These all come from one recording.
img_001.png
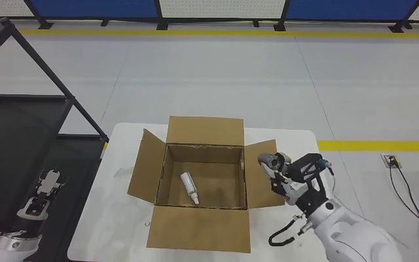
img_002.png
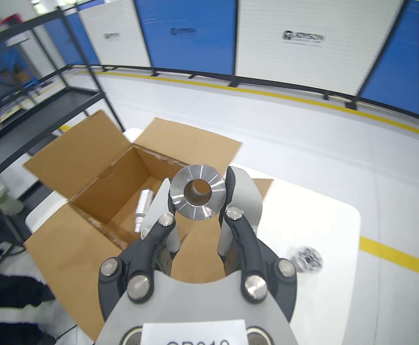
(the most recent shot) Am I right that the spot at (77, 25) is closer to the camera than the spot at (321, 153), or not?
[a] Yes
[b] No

[b] No

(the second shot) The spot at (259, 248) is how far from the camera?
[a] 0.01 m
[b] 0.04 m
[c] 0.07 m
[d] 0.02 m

[c] 0.07 m

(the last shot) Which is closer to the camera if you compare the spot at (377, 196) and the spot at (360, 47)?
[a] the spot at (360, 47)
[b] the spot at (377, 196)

[b] the spot at (377, 196)

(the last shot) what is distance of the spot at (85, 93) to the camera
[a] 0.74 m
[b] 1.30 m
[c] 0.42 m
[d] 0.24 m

[a] 0.74 m

